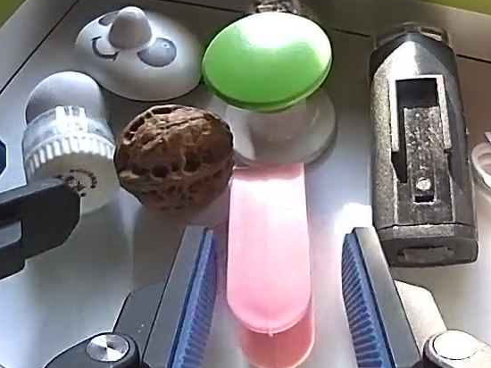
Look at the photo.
Prompt: Which way should the dark grey block at (422,147) be pushed to move it toward the nearest side edge of the photo, left or right?
Response: right

Prompt: If every pixel's x is replaced by the image width minus x, which side of the dark grey block at (422,147) does the green-capped knob land on, left or right?
Response: right

Prompt: If a sideways scanning beam hits the green-capped knob after the wrinkled walnut, is it travelling toward the right or left?
Response: right

Prompt: In pixel coordinates with the origin at the top-left and y increasing downward, which has the larger y value: the dark grey block at (422,147) or the green-capped knob?
Response: the dark grey block

